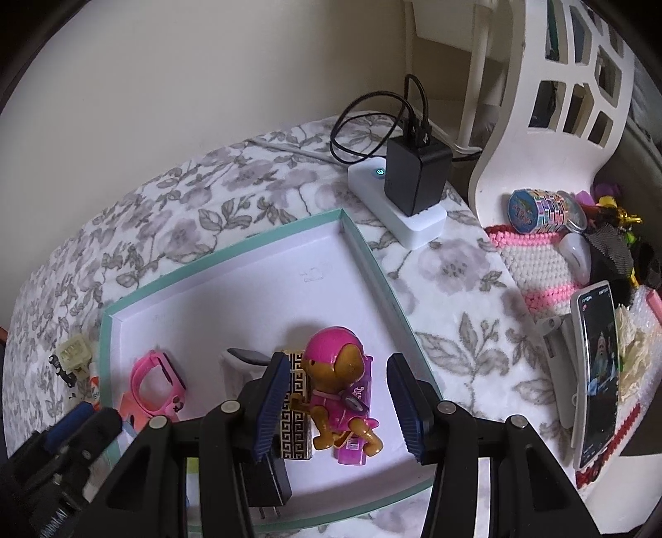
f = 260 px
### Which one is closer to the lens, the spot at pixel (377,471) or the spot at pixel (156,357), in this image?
The spot at pixel (377,471).

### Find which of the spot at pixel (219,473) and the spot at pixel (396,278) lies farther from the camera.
The spot at pixel (396,278).

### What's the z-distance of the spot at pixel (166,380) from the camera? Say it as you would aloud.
Nineteen centimetres.

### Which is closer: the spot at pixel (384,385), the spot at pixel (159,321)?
The spot at pixel (384,385).

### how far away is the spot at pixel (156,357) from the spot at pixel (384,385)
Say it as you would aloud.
Twenty centimetres.

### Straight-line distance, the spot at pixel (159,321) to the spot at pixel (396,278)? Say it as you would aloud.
Twenty-four centimetres.

